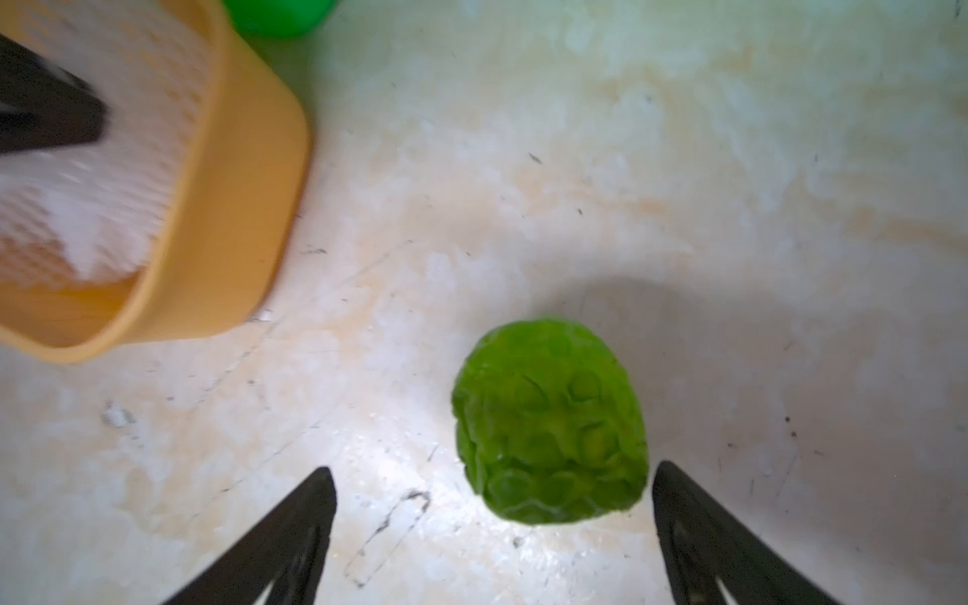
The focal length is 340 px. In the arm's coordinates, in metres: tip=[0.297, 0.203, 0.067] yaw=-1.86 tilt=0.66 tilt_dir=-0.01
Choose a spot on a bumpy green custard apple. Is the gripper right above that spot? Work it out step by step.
Bumpy green custard apple: at (526, 429)
Where the gripper would land: (492, 485)
Offset right in the picture ≈ 0.010 m
Offset up in the picture ≈ 0.015 m
Picture right, in the arm's axes = (cos(yaw), sin(yaw)) = (cos(-1.86), sin(-1.86)) = (-0.285, -0.958)
Picture up, in the arm's axes = (-sin(yaw), cos(yaw)) = (0.958, -0.285)
Move = offset right · picture right + offset up · picture up = 0.010 · (-0.285, -0.958) + 0.015 · (0.958, -0.285) = (0.012, -0.014) m
Goal = tip + move = (0.297, 0.203) + (0.012, -0.014) = (0.309, 0.189) m
Distance to move = √(0.012² + (-0.014)²) = 0.018 m
Lined up (within 0.02 m)? 0.018 < 0.02, so yes
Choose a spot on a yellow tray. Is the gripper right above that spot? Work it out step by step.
Yellow tray: at (203, 282)
Where the gripper would land: (492, 485)
Offset right in the picture ≈ -0.131 m
Offset up in the picture ≈ 0.063 m
Picture right, in the arm's axes = (cos(yaw), sin(yaw)) = (cos(-1.86), sin(-1.86)) = (-0.285, -0.958)
Picture up, in the arm's axes = (-sin(yaw), cos(yaw)) = (0.958, -0.285)
Move = offset right · picture right + offset up · picture up = -0.131 · (-0.285, -0.958) + 0.063 · (0.958, -0.285) = (0.098, 0.108) m
Goal = tip + move = (0.297, 0.203) + (0.098, 0.108) = (0.395, 0.311) m
Distance to move = √(0.098² + 0.108²) = 0.146 m
Lined up (within 0.02 m)? 0.146 ≥ 0.02, so no
